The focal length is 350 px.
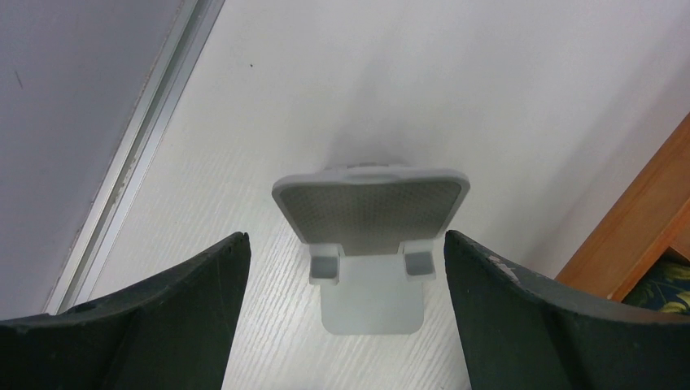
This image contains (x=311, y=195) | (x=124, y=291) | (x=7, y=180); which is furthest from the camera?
(x=7, y=180)

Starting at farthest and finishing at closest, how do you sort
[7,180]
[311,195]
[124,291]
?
[7,180], [311,195], [124,291]

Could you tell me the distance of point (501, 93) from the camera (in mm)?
227

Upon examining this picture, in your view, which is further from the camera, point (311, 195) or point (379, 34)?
point (379, 34)

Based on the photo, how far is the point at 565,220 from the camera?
22.7 cm

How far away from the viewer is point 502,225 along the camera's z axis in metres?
0.23

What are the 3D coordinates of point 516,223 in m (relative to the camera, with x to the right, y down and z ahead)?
(0.108, 0.017, 0.229)

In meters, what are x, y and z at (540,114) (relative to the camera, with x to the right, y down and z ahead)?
(0.123, -0.053, 0.226)

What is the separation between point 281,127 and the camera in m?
0.23

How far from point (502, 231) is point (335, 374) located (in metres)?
0.15

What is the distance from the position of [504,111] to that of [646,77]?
0.09 m

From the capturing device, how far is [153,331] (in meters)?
0.08

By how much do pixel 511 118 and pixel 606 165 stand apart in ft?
0.22

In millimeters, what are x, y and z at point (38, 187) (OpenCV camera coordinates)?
(-212, -6, 236)

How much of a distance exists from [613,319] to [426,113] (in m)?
0.19

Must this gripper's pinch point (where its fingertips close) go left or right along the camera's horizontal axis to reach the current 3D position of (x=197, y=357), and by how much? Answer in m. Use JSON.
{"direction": "left", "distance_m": 0.041}

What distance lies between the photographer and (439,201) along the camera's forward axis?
12.2 cm

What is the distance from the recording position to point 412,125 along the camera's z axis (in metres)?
0.23

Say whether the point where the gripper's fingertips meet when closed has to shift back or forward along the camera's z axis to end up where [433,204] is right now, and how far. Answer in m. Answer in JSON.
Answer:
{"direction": "back", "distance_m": 0.025}

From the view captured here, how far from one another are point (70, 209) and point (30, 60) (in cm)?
11.9

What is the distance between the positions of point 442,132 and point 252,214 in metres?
0.14

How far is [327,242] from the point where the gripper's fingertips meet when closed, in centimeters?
1.6

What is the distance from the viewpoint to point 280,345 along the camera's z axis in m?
0.24

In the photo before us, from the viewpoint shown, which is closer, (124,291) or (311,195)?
(124,291)

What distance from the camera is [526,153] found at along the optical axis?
0.745 feet

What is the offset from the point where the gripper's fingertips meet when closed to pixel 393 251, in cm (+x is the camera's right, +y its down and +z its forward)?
(2.4, 1.0, 3.3)

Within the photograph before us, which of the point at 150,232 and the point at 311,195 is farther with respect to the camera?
the point at 150,232
